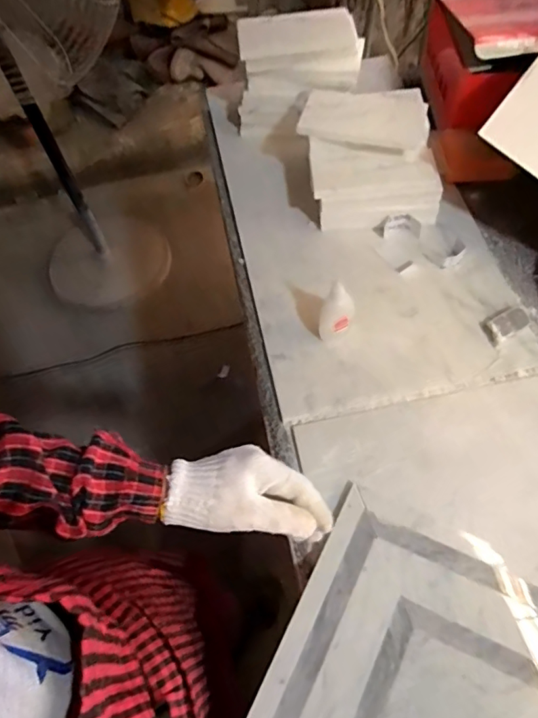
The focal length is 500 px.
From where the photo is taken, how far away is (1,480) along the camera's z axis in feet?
1.16

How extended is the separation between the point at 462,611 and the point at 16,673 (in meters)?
0.36

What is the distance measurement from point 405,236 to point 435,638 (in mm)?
466

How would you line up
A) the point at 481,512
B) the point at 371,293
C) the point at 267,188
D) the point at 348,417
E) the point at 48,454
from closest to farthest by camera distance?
the point at 48,454
the point at 481,512
the point at 348,417
the point at 371,293
the point at 267,188

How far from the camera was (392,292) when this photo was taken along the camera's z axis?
0.60 m

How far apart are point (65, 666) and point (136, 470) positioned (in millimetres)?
191

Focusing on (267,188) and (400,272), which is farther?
(267,188)

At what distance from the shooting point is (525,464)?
19.21 inches

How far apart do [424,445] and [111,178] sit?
2.13m

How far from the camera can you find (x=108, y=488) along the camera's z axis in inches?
15.13

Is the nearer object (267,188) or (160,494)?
(160,494)

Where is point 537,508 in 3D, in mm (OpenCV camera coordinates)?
(264, 147, 462)

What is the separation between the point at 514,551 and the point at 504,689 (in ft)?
0.39

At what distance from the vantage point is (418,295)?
23.59 inches

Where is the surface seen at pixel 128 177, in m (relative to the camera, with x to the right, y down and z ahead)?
(-0.587, -0.749, 2.251)

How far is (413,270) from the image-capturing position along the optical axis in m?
0.61

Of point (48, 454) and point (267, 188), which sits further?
point (267, 188)

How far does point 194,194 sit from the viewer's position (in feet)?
6.05

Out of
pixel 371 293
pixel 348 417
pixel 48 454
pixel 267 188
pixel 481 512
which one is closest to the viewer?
pixel 48 454

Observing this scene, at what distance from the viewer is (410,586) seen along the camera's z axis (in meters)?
0.42

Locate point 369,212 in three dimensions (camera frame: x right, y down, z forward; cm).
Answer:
(12.8, -17.8, 64.4)

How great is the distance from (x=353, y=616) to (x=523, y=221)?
526mm

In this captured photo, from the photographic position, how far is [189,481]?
1.300 ft
